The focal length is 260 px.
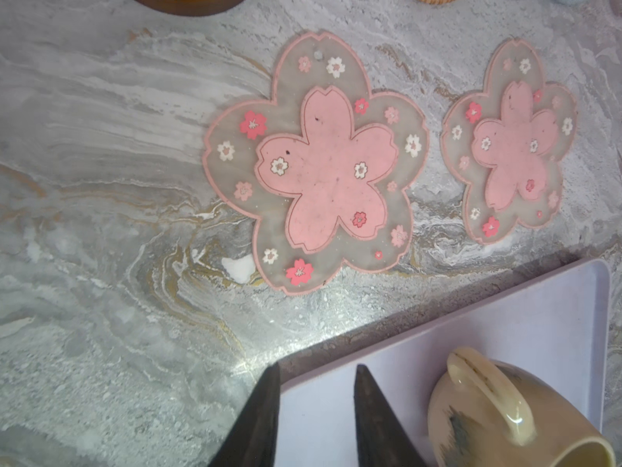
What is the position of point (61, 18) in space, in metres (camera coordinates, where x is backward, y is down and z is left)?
(-0.125, -0.095, 0.118)

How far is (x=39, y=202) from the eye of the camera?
0.440ft

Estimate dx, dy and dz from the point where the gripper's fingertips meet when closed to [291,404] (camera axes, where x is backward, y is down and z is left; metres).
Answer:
(-0.096, 0.065, 0.015)

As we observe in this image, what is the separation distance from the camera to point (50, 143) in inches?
5.18

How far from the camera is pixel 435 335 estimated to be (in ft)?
0.714

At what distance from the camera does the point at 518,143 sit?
8.64 inches

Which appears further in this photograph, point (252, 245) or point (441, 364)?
point (441, 364)

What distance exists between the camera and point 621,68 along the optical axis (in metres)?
0.248

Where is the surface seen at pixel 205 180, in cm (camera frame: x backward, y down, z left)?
(-15.4, -2.9, 6.1)

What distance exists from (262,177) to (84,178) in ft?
0.298

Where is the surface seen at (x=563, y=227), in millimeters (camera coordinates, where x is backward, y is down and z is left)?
(-258, -6, -256)

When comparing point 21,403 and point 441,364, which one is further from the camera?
point 441,364

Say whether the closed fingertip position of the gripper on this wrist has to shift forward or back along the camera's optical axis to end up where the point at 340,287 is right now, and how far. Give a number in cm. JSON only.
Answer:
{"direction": "forward", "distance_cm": 9.8}

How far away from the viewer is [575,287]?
0.897ft

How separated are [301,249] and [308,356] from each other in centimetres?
7.6

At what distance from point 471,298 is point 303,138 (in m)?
0.199

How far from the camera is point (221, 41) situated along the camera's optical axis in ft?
0.478

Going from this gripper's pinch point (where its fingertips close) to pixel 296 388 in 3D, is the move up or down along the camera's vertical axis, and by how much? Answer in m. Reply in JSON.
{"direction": "down", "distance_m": 0.047}

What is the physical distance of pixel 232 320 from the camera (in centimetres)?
17.3

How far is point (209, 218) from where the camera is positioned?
159 millimetres

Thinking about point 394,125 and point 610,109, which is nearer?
point 394,125

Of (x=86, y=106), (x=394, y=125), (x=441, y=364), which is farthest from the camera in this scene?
(x=441, y=364)

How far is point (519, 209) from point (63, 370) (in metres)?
0.349

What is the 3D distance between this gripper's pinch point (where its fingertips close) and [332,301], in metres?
0.099

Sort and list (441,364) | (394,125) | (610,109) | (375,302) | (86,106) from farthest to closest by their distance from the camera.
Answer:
1. (610,109)
2. (441,364)
3. (375,302)
4. (394,125)
5. (86,106)

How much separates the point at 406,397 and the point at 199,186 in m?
0.225

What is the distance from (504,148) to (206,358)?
0.275m
